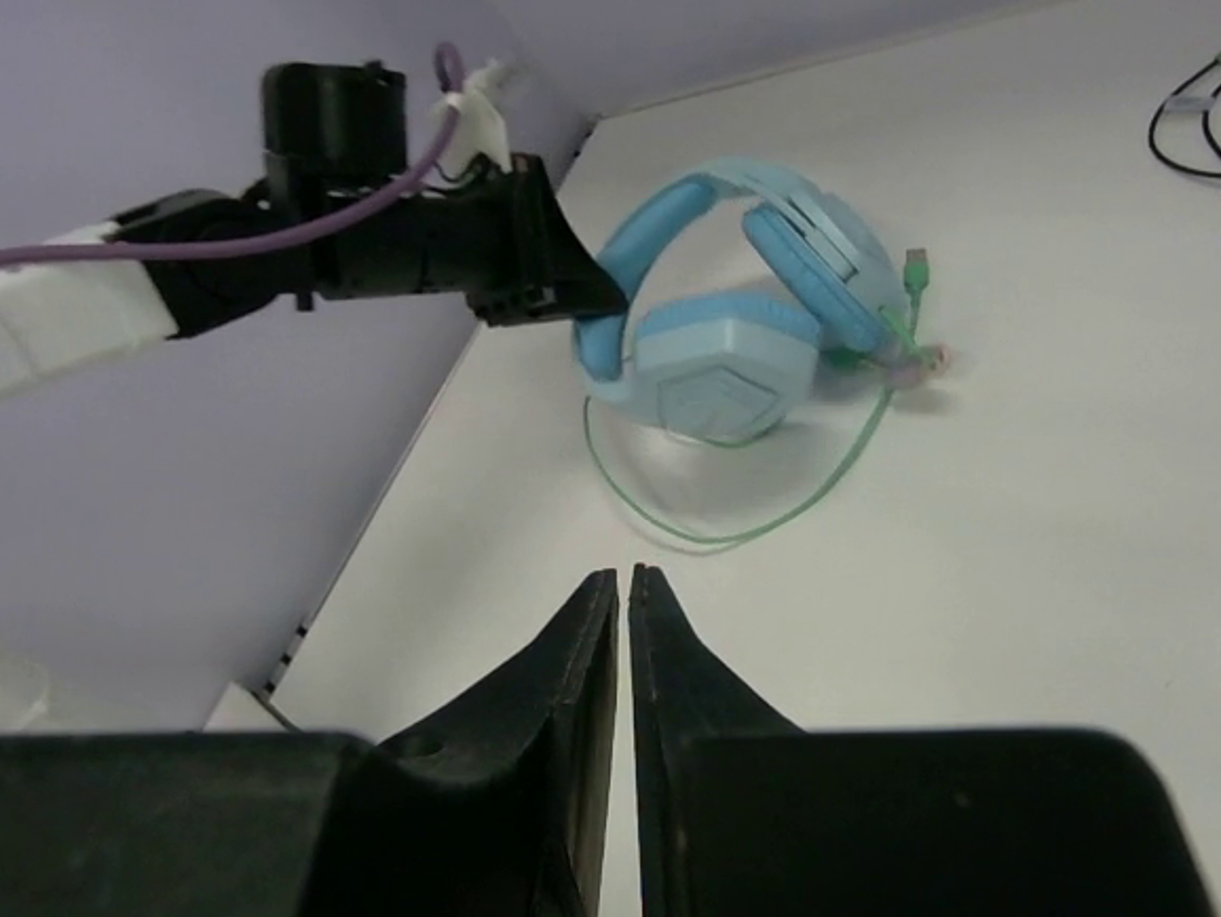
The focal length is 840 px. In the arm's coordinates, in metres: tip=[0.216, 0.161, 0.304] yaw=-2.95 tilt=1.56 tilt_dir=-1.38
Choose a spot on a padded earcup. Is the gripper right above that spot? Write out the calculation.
Padded earcup: at (774, 237)
Where the gripper would land: (1067, 890)
Gap right in the image ≈ -0.025 m
Gap up in the image ≈ 0.312 m
Image right, in the arm's axes = (cos(yaw), sin(yaw)) = (cos(-2.95), sin(-2.95)) = (-0.982, -0.190)
Image up, in the arm's axes = (-sin(yaw), cos(yaw)) = (0.190, -0.982)
Move = gap right * image right + gap up * image up = -0.025 * (-0.982, -0.190) + 0.312 * (0.190, -0.982) = (0.084, -0.302) m
New position = tip + move = (0.216, 0.161) + (0.084, -0.302) = (0.300, -0.141) m
Length of the move = sqrt(0.084^2 + (-0.302)^2) = 0.313 m
Lined up (within 0.02 m)? 0.313 >= 0.02, so no
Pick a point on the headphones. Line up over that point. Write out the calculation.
Headphones: at (719, 368)
Where the gripper would land: (1067, 890)
Gap right in the image ≈ -0.070 m
Gap up in the image ≈ 0.242 m
Image right, in the arm's axes = (cos(yaw), sin(yaw)) = (cos(-2.95), sin(-2.95)) = (-0.982, -0.190)
Image up, in the arm's axes = (-sin(yaw), cos(yaw)) = (0.190, -0.982)
Move = gap right * image right + gap up * image up = -0.070 * (-0.982, -0.190) + 0.242 * (0.190, -0.982) = (0.115, -0.224) m
New position = tip + move = (0.216, 0.161) + (0.115, -0.224) = (0.331, -0.063) m
Length of the move = sqrt(0.115^2 + (-0.224)^2) = 0.252 m
Already lined up (within 0.02 m)? 0.252 >= 0.02, so no
